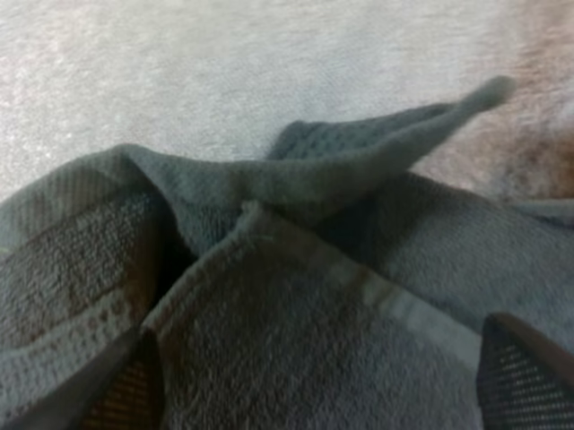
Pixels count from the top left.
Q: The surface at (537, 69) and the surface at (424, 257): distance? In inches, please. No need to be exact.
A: 4in
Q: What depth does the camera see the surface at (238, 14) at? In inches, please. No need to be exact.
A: 10in
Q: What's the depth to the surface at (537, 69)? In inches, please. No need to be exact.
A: 10in
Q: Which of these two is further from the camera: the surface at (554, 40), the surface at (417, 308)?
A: The surface at (554, 40)
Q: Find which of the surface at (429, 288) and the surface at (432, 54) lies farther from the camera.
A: The surface at (432, 54)
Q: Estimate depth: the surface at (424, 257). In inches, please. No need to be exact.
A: 8in
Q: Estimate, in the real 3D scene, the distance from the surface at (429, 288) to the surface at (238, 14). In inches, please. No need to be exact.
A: 6in
